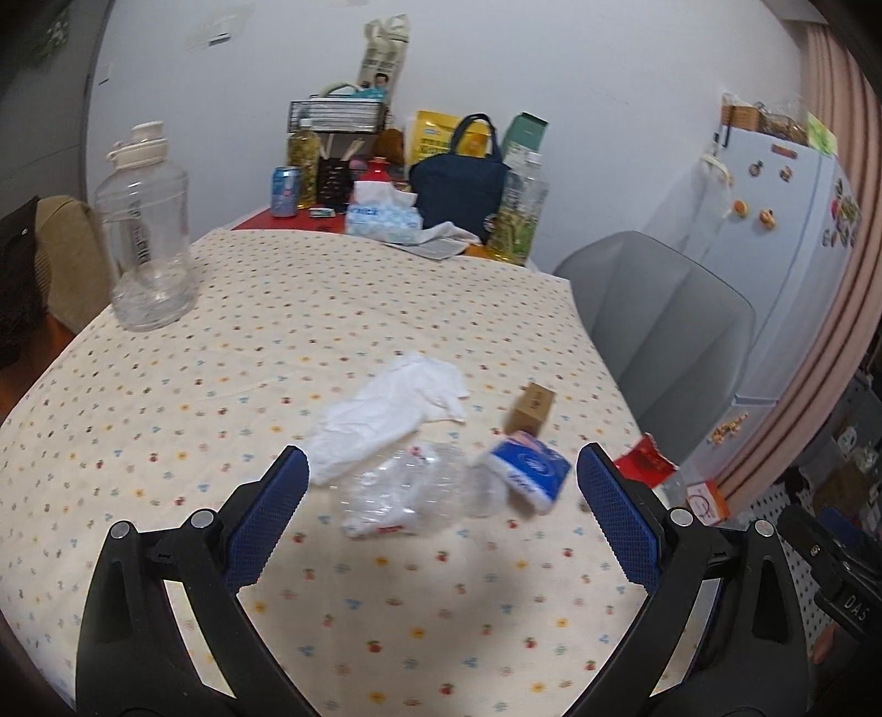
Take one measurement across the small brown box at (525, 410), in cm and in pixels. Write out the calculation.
Physical size: about 3.0 cm
Endpoints: (513, 405), (546, 420)
Size in pixels = sqrt((546 - 513)^2 + (420 - 405)^2) = 36 px
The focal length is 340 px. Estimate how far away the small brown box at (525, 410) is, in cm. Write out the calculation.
Depth = focal length * physical size / size in pixels = 340 * 3.0 / 36 = 28.3 cm
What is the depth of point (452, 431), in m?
0.27
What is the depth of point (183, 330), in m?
0.30
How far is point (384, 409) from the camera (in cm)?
23.8
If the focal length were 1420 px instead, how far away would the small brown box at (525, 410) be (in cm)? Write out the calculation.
Depth = focal length * physical size / size in pixels = 1420 * 3.0 / 36 = 118.3 cm
